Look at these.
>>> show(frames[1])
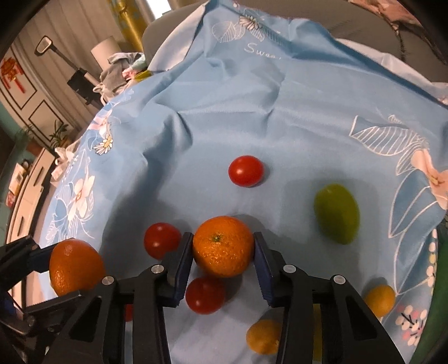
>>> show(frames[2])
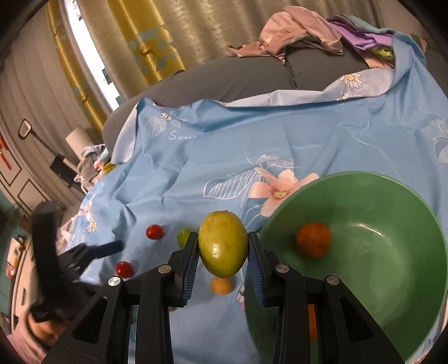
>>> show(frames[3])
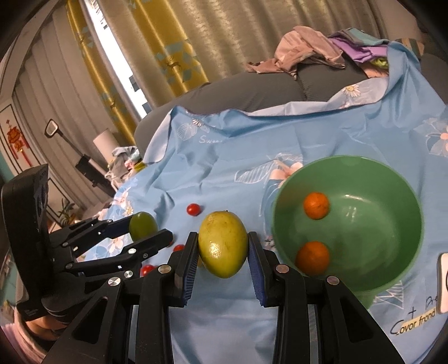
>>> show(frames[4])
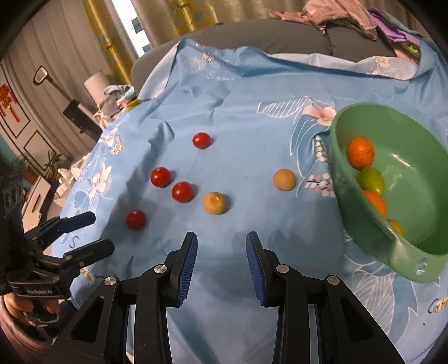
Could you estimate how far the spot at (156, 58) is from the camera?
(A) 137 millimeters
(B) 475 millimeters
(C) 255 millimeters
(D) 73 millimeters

(B) 475 millimeters

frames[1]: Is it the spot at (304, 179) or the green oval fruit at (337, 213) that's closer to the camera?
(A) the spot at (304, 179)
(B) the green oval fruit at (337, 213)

(B) the green oval fruit at (337, 213)

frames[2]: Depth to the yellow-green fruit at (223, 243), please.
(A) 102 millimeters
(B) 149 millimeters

(A) 102 millimeters

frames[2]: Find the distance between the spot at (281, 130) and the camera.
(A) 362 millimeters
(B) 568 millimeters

(A) 362 millimeters

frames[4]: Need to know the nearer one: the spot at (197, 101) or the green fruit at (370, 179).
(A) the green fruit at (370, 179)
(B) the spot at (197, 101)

(A) the green fruit at (370, 179)

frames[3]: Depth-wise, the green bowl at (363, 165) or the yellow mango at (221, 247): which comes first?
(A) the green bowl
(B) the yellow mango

(B) the yellow mango

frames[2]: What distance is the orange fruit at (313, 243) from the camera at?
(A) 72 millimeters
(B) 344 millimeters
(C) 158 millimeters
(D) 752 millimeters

(C) 158 millimeters

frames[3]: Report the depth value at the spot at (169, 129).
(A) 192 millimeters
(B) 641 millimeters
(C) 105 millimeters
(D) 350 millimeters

(B) 641 millimeters

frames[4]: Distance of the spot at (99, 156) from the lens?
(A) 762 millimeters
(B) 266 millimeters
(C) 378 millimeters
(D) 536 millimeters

(C) 378 millimeters

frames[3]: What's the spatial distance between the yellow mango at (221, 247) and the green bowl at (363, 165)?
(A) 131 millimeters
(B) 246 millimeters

(B) 246 millimeters

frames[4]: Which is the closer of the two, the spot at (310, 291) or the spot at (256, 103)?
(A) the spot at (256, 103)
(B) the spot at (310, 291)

(B) the spot at (310, 291)

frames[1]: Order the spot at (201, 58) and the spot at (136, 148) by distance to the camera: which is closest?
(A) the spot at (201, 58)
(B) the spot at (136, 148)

(B) the spot at (136, 148)

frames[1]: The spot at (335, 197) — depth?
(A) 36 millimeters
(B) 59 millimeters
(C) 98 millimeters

(C) 98 millimeters

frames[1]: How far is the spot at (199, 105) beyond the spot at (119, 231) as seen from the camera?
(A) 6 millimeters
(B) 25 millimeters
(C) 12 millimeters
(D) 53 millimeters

(D) 53 millimeters

